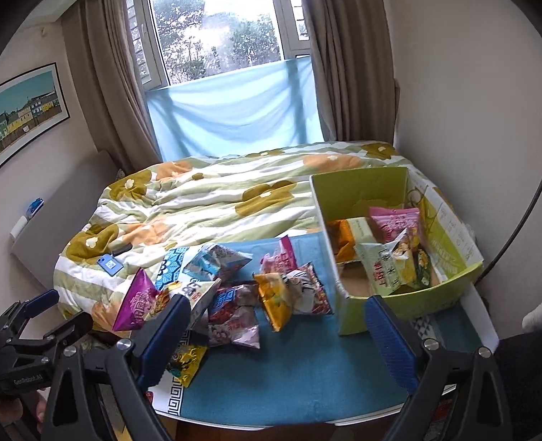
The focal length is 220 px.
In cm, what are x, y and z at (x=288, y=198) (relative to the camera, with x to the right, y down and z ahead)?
(6.9, -8.8, 88.3)

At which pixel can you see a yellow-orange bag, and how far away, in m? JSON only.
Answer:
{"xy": [275, 300], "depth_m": 0.308}

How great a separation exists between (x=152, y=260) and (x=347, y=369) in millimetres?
780

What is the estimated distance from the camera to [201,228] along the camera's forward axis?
0.858 metres

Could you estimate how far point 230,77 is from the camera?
123.4cm

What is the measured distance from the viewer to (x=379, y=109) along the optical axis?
120.5 centimetres

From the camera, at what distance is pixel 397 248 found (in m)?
0.314

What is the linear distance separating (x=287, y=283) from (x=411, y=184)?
0.354 metres

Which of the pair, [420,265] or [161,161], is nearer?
[420,265]

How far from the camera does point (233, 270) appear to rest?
410mm

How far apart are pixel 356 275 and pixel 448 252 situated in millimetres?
183

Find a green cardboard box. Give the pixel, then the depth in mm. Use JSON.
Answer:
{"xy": [450, 297], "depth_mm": 236}

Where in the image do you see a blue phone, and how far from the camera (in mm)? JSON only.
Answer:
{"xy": [110, 262], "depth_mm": 760}

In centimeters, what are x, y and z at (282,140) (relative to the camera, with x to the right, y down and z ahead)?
(8.3, -57.5, 151.2)

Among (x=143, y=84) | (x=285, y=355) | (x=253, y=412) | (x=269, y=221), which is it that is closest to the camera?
(x=253, y=412)

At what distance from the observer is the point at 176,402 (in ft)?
0.778

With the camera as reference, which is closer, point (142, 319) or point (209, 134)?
point (142, 319)

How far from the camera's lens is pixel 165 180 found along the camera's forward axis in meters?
1.162

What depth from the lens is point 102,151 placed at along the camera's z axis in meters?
1.198

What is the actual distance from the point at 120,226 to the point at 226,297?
2.917 feet
